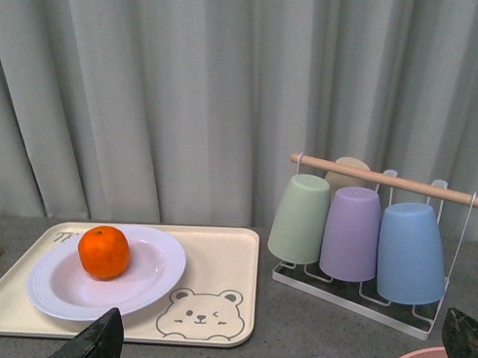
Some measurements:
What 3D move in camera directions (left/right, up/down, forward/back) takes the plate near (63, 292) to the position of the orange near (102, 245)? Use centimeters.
Right 6.2 cm, up 7.0 cm, back 1.0 cm.
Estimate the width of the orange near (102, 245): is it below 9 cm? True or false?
True.
